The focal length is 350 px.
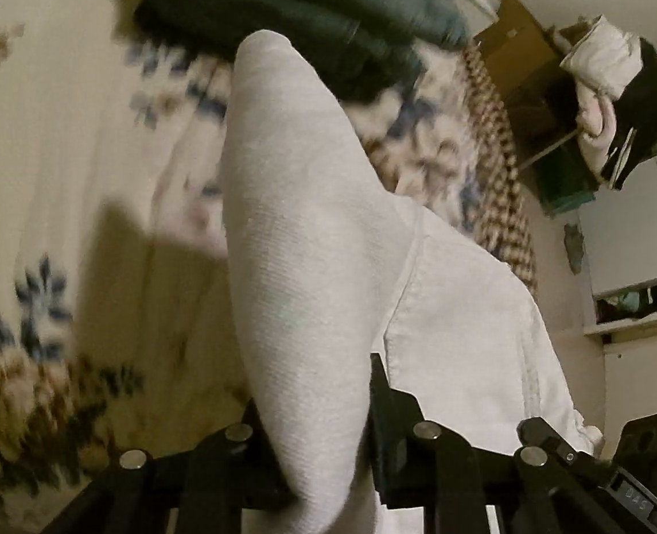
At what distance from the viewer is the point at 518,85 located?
5.212 feet

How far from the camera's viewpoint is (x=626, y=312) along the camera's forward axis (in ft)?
5.732

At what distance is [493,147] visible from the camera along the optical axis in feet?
1.775

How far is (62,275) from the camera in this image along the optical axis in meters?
0.197

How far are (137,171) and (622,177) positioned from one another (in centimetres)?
203.1

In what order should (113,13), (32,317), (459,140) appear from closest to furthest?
(32,317) → (113,13) → (459,140)

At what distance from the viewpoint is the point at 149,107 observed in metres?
0.249

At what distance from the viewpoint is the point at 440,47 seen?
302mm

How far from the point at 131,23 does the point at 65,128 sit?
0.144 m

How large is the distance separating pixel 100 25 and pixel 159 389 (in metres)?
0.346

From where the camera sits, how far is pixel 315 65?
0.324 m

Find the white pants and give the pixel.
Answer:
[303, 249]

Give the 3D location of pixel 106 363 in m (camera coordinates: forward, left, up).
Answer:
(0.211, 0.161, -0.069)

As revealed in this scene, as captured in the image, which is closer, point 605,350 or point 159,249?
point 159,249

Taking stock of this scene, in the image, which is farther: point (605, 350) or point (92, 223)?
point (605, 350)

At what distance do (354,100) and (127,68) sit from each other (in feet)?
0.838

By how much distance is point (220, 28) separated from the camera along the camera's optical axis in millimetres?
264

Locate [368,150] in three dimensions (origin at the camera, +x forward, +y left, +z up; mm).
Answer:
(373, -44, 129)
